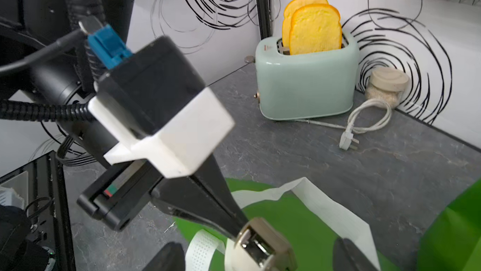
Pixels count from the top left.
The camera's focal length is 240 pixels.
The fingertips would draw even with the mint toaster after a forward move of 42.4 cm.
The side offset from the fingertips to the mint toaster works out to 9.9 cm to the right.
